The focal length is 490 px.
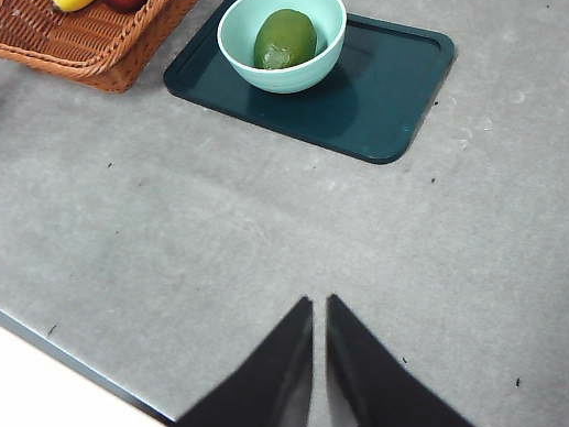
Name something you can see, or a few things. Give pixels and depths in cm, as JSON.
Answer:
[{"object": "teal bowl", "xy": [243, 25], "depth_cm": 48.0}, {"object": "dark green avocado", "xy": [284, 37], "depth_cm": 45.6}, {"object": "dark tray", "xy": [386, 97], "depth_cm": 46.2}]

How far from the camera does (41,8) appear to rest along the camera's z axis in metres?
0.579

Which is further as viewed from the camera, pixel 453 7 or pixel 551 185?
pixel 453 7

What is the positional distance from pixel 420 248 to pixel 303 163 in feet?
0.431

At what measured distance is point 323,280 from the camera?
0.389m

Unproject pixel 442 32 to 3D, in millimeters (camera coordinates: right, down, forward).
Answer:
(163, -187, 496)

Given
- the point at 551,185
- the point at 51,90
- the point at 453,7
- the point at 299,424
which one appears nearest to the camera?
the point at 299,424

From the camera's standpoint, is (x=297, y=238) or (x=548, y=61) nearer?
(x=297, y=238)

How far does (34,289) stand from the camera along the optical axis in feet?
1.418

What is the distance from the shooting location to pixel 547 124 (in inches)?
16.56

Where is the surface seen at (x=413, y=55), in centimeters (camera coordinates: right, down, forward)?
(12.8, -15.8, 48.3)

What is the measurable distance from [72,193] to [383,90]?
0.308 metres

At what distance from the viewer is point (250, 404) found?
7.7cm

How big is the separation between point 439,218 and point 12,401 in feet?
1.162

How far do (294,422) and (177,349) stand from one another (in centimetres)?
31.0

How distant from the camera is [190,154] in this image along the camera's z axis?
0.476 m

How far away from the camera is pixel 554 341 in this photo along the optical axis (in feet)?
1.100

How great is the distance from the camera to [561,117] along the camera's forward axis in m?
0.421
